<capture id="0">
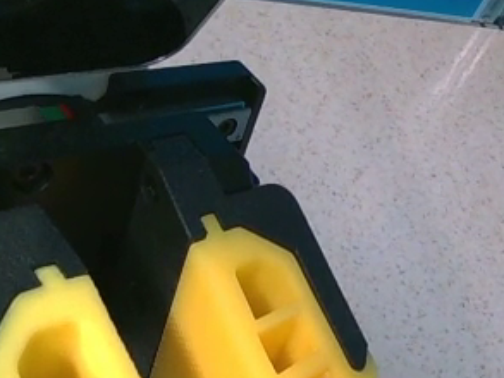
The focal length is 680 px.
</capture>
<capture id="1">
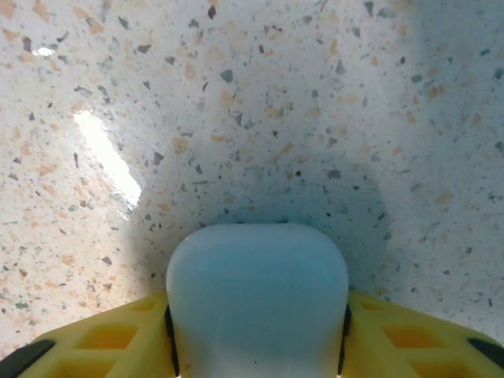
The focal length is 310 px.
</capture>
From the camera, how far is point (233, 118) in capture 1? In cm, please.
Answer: 7.3 cm
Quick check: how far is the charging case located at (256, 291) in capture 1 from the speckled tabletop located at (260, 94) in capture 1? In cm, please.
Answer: 4.4 cm
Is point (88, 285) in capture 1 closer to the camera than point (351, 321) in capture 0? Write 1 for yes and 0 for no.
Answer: 1
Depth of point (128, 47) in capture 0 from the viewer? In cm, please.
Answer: 10.2 cm
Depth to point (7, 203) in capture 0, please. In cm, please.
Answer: 11.7 cm
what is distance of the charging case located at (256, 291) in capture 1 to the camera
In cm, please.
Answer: 6.7 cm
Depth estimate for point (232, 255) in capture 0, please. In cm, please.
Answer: 12.0 cm
